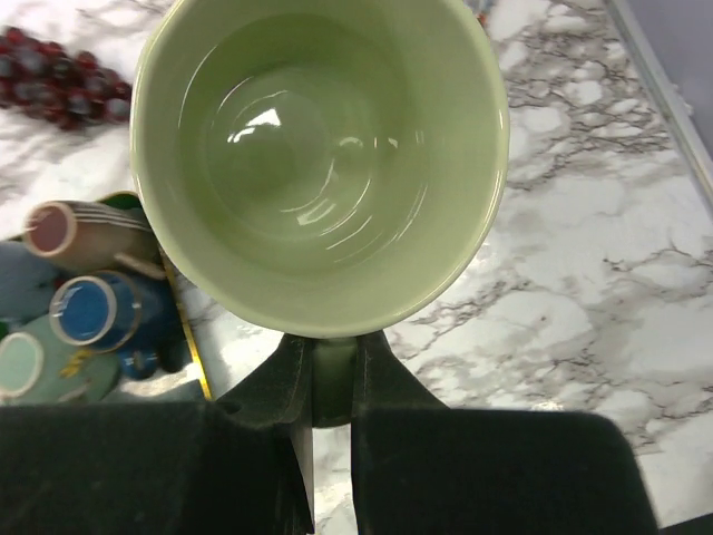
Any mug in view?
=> yes
